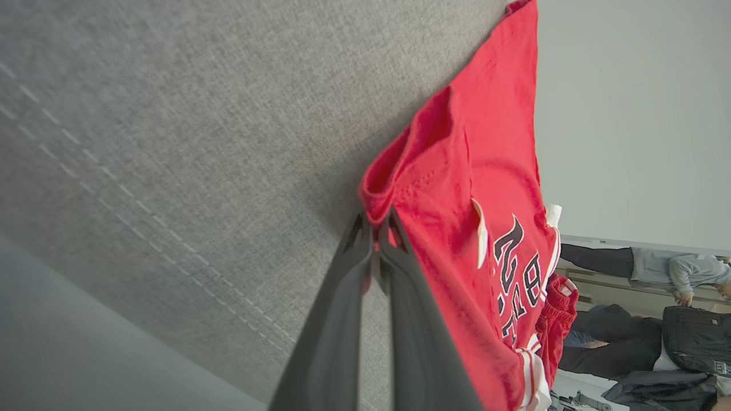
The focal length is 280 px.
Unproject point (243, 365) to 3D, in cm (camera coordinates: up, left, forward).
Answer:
(-7.6, 5.4, 12.3)

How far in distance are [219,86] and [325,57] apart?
0.04 meters

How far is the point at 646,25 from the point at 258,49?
74.1 cm

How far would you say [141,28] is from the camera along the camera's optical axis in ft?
0.22

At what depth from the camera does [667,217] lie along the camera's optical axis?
66.4cm

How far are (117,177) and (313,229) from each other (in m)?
0.06

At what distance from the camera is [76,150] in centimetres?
7.1

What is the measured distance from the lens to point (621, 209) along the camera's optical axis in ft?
2.35

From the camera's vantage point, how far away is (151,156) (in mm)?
78

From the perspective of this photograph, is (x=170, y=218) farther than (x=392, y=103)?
No

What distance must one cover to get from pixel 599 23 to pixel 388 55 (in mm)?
673

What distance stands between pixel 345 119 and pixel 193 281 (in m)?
0.08

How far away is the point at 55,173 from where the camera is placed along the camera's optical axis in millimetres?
71

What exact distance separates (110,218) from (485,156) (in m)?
0.19

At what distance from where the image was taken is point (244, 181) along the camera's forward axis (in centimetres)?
9.2

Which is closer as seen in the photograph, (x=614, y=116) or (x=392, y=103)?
(x=392, y=103)

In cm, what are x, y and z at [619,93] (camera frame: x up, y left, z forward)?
(22.4, -54.5, 57.0)

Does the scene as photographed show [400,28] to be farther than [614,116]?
No

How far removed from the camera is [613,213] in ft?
2.41

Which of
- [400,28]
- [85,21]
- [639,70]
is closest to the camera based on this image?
[85,21]

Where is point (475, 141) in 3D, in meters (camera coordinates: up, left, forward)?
(0.035, -0.069, 0.174)

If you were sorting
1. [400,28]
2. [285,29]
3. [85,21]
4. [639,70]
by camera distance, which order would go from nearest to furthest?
1. [85,21]
2. [285,29]
3. [400,28]
4. [639,70]

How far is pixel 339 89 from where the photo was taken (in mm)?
102
